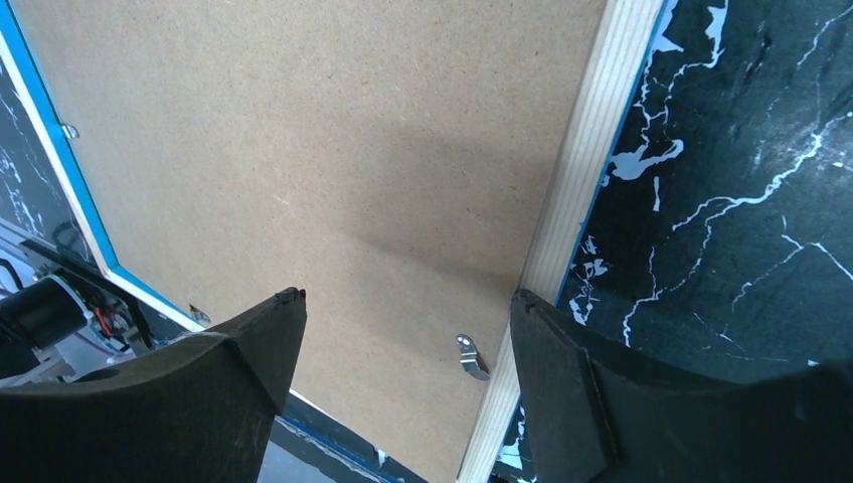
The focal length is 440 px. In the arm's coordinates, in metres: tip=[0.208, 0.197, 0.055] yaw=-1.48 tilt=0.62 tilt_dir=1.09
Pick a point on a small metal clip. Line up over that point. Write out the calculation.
Small metal clip: at (472, 362)
Going straight down, the gripper lands at: (433, 268)
Error right in the image ≈ 0.018 m
Error up in the image ≈ -0.040 m
Image right, in the arm's axes = (cos(yaw), sin(yaw)) = (cos(-1.48), sin(-1.48)) = (0.091, -0.996)
Image up, in the arm's axes = (-sin(yaw), cos(yaw)) = (0.996, 0.091)
Move = error right × image right + error up × image up = 0.018 × (0.091, -0.996) + (-0.040) × (0.996, 0.091) = (-0.038, -0.022) m
New position = tip + move = (0.208, 0.197) + (-0.038, -0.022) = (0.170, 0.175) m
Length of the move = √((-0.038)² + (-0.022)²) = 0.044 m
Lined up to begin with (within 0.02 m)? 0.044 ≥ 0.02, so no
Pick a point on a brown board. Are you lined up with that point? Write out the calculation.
Brown board: at (318, 143)
Going straight down, the gripper lands at: (433, 268)
Error right in the image ≈ -0.049 m
Error up in the image ≈ 0.040 m
Image right, in the arm's axes = (cos(yaw), sin(yaw)) = (cos(-1.48), sin(-1.48)) = (0.091, -0.996)
Image up, in the arm's axes = (-sin(yaw), cos(yaw)) = (0.996, 0.091)
Move = error right × image right + error up × image up = -0.049 × (0.091, -0.996) + 0.040 × (0.996, 0.091) = (0.035, 0.052) m
New position = tip + move = (0.208, 0.197) + (0.035, 0.052) = (0.243, 0.249) m
Length of the move = √(0.035² + 0.052²) = 0.063 m
Lined up (within 0.02 m)? 0.063 ≥ 0.02, so no
